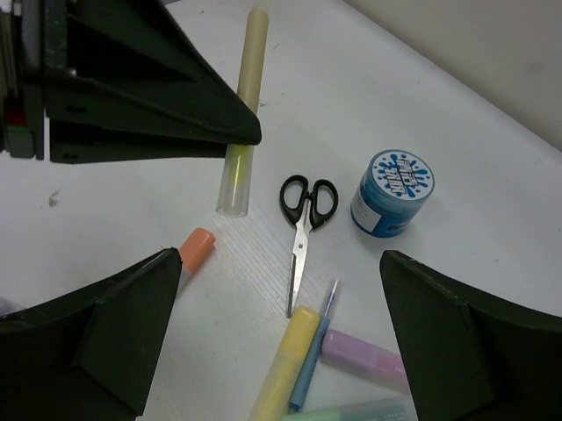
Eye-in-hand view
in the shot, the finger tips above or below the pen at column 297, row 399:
above
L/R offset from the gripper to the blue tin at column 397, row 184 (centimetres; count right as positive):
11
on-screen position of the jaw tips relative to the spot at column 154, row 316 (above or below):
above
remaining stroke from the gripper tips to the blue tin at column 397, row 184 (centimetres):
15
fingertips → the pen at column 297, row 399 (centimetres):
18
